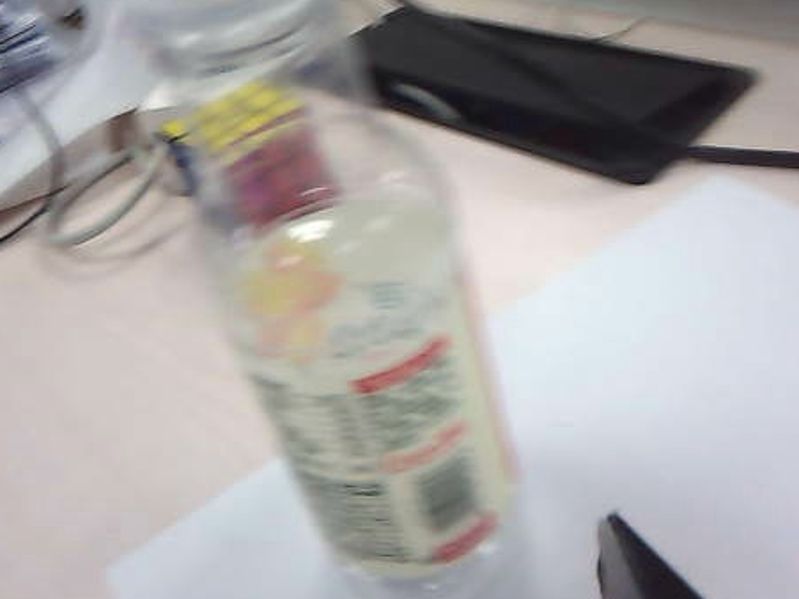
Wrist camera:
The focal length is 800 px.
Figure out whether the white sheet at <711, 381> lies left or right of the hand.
Right.

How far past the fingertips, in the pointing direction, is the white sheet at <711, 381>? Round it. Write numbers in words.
Fifteen centimetres.

